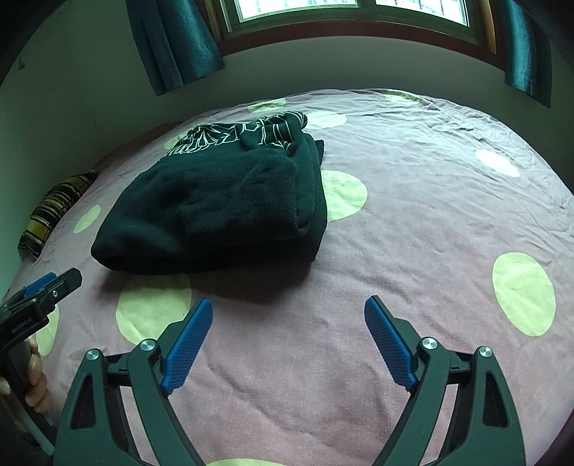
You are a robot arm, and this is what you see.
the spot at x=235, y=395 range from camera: 12.6cm
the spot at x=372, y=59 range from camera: 58.2cm
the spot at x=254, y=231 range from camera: 15.7cm
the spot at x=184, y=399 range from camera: 12.4cm
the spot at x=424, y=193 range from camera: 22.7cm
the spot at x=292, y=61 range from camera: 62.6cm
